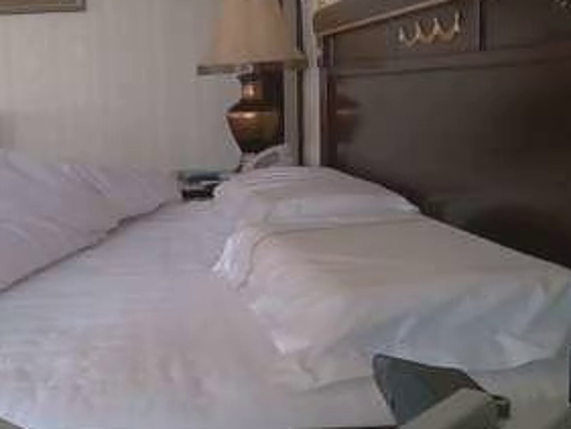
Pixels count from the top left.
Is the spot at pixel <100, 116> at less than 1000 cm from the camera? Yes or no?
Yes.
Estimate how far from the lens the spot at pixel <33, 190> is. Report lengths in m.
1.591 m.
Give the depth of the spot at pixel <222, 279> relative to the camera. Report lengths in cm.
154.6 cm.
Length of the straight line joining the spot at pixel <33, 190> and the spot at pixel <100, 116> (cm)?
273.7 cm.
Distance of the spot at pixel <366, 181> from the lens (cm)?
214.3 cm.
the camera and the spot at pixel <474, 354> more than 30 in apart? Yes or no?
Yes.
